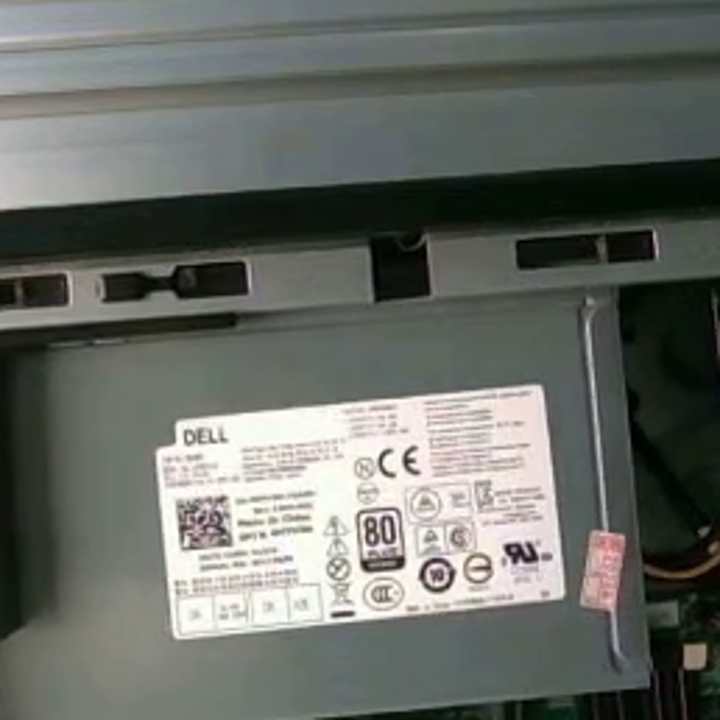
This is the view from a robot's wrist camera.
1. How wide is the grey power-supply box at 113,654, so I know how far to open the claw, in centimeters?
8 centimetres, roughly.
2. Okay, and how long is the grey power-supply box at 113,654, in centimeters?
I'd say 12 centimetres.
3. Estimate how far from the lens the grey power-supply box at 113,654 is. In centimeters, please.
21 centimetres.
